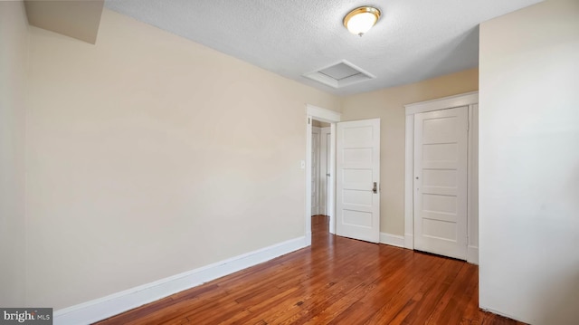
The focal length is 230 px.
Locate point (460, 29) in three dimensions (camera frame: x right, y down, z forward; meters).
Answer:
(1.63, -1.27, 2.23)

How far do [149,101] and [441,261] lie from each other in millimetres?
4043

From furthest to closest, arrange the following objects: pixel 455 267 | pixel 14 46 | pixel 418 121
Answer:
pixel 418 121
pixel 455 267
pixel 14 46

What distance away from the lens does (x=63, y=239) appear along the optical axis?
1784 mm

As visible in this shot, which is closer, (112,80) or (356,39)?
(112,80)

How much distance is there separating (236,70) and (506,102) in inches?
108

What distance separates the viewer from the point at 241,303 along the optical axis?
2.19 meters

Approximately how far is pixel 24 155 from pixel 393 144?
425cm

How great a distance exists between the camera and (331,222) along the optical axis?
4.60 metres

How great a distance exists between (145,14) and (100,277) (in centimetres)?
228

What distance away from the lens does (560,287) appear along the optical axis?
178cm

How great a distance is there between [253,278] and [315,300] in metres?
0.80

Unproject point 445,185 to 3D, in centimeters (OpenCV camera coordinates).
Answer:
(227, 33, 340)

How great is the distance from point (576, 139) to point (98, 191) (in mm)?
3741

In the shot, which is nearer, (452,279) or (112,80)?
(112,80)

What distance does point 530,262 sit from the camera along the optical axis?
74.7 inches

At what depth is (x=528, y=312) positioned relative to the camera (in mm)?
1907

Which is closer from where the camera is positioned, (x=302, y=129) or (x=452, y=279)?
(x=452, y=279)

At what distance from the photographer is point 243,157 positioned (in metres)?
2.99

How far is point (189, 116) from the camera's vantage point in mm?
2473

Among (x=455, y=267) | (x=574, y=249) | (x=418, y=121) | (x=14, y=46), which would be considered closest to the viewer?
(x=14, y=46)

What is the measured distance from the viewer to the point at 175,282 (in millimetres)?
2344

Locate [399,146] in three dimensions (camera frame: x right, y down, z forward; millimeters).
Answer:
(1808, -268, 3844)
